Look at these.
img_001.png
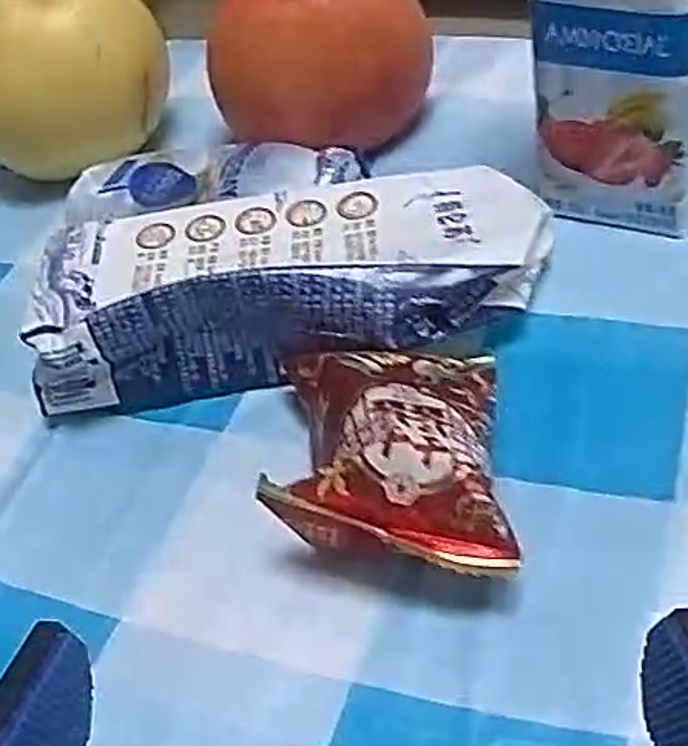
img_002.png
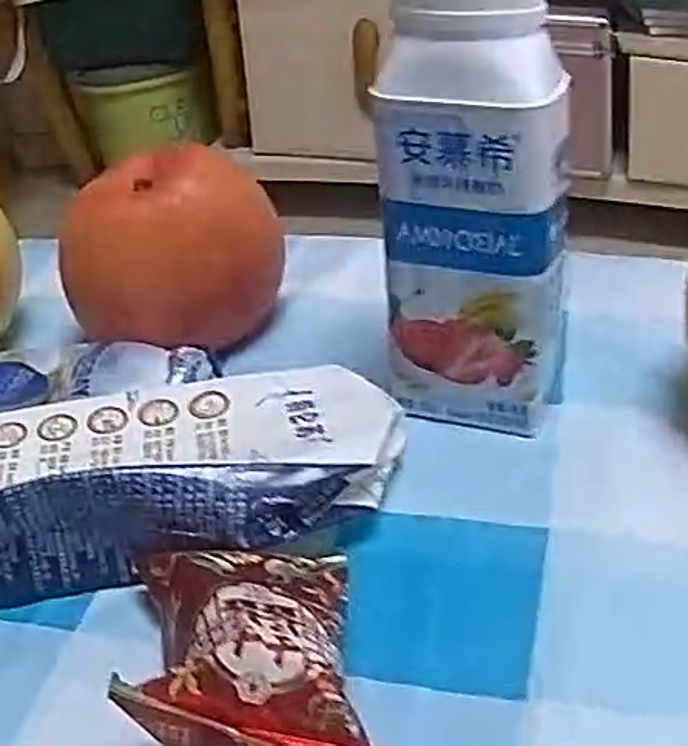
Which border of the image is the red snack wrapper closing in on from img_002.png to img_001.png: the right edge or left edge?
right edge
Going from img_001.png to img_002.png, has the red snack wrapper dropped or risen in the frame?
dropped
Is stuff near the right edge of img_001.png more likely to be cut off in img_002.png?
no
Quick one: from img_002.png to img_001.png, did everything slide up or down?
up
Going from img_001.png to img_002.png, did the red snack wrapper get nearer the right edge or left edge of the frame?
left edge
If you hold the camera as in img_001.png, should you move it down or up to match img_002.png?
up
